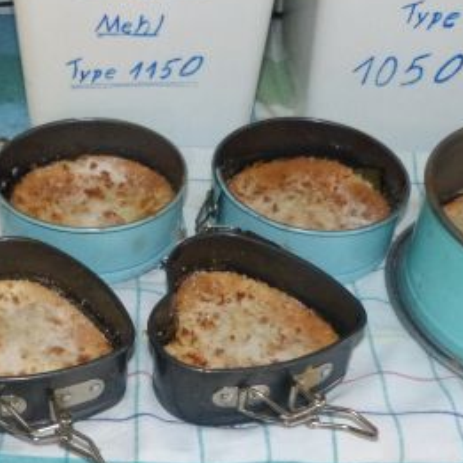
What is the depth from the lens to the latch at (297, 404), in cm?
42.4
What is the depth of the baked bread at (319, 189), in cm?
55.4
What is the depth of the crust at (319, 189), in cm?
55.4
